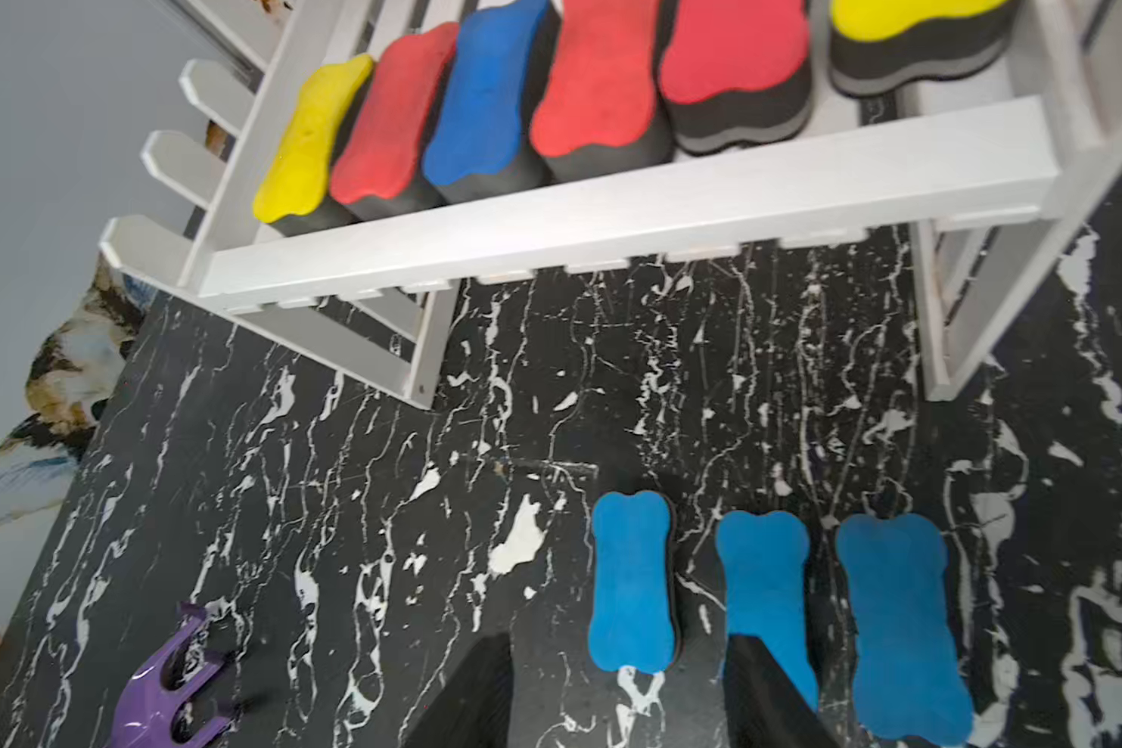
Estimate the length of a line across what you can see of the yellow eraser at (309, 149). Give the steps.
Real size ≈ 6.6 cm
Edges: (281, 217), (347, 61)
Apparent size = √((347 − 281)² + (217 − 61)²) = 169 px
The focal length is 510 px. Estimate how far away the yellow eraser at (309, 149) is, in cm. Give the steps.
Depth = focal length × real size / apparent size = 510 × 6.6 / 169 = 19.9 cm
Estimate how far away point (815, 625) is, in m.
0.211
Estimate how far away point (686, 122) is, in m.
0.137
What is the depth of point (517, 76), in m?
0.155
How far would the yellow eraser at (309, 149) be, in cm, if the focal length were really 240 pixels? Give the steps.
Depth = focal length × real size / apparent size = 240 × 6.6 / 169 = 9.4 cm
